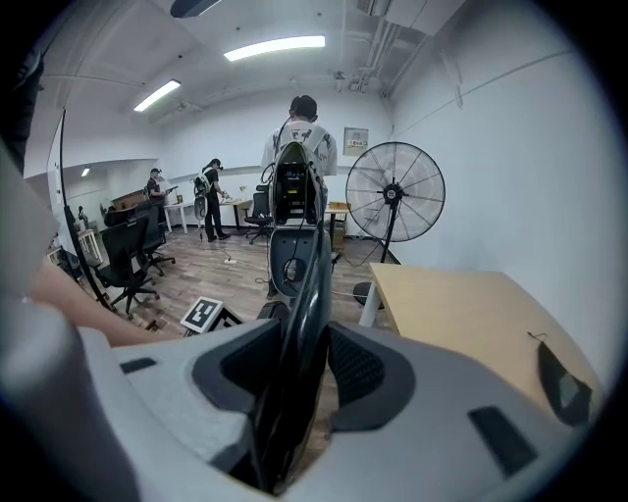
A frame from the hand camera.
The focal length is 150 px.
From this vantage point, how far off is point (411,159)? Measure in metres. The estimated depth of point (411,159) from the camera is 0.83 metres.
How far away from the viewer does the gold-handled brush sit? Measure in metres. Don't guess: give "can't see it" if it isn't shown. can't see it
